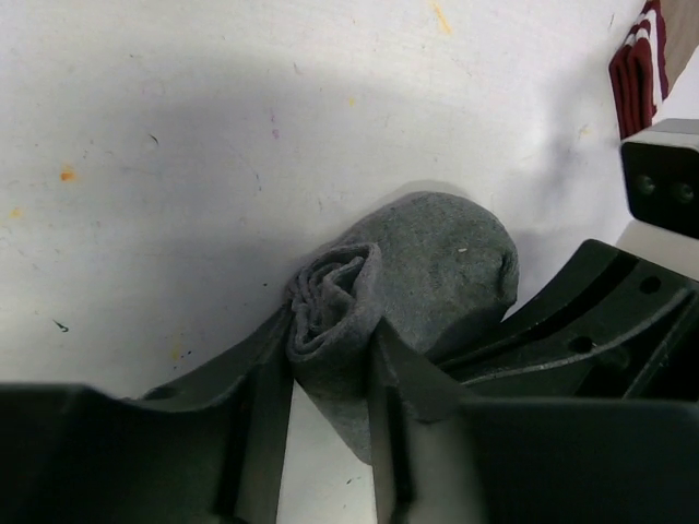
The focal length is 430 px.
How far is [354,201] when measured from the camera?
0.16 m

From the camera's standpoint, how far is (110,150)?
4.22 inches

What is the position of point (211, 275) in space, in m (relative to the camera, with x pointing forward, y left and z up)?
(0.132, 0.042, -0.003)

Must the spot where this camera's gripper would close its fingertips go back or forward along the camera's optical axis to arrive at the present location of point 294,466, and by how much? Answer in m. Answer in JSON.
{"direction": "forward", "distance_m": 0.025}

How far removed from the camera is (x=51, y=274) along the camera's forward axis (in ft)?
0.35

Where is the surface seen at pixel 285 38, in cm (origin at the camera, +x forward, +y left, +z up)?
(12.9, 1.9, 6.8)

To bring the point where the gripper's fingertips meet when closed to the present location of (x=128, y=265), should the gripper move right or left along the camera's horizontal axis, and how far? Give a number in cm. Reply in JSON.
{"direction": "left", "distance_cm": 5.4}

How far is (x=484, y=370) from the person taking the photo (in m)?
0.16

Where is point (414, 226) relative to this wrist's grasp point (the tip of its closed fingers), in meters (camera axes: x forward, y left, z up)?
(0.020, -0.032, 0.033)

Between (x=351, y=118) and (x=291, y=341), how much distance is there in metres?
0.08

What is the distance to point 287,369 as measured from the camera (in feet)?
0.46

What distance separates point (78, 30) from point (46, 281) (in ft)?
0.20

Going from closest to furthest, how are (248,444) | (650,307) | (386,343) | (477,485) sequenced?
(477,485), (248,444), (386,343), (650,307)

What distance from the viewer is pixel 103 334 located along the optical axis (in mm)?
116

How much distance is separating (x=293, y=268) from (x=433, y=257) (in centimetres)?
6.0

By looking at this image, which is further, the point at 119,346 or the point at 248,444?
the point at 119,346

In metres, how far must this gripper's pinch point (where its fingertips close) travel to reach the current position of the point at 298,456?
0.07

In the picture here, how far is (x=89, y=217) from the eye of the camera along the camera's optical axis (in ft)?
0.35

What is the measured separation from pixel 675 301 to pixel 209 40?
174mm

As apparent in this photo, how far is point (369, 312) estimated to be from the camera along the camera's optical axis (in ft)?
0.42

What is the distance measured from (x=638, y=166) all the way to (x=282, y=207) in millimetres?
164

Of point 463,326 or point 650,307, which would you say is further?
point 463,326

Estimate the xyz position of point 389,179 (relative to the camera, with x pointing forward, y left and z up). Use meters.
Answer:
(0.169, -0.016, 0.034)

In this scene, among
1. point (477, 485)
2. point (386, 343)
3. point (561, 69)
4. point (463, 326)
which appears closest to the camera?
point (477, 485)

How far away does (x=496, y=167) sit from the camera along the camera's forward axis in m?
0.21

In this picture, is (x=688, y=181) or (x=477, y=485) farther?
(x=688, y=181)

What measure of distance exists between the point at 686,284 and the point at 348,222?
0.12 metres
